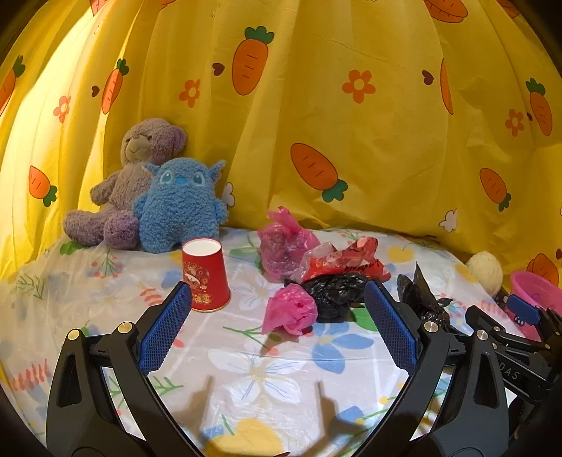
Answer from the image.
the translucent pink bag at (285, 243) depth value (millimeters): 333
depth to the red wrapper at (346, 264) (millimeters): 262
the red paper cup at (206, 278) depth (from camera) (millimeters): 249
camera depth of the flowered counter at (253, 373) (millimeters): 182
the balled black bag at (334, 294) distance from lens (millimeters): 243
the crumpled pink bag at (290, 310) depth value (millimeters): 215
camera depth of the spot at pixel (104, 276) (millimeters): 263
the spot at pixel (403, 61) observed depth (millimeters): 280
